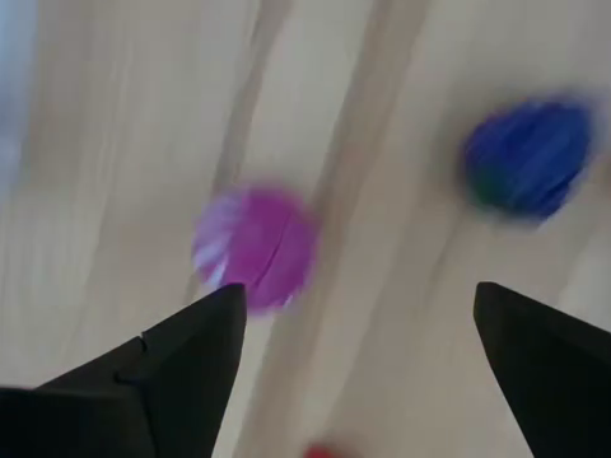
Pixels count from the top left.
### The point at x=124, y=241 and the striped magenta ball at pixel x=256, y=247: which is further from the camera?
The point at x=124, y=241

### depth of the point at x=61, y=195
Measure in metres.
0.201 metres

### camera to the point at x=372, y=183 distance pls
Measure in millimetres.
195 millimetres

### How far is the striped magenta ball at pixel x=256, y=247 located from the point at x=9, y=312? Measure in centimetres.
14.8 centimetres

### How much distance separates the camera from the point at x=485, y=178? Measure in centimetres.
16.3 centimetres

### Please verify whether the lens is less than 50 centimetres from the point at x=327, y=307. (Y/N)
Y

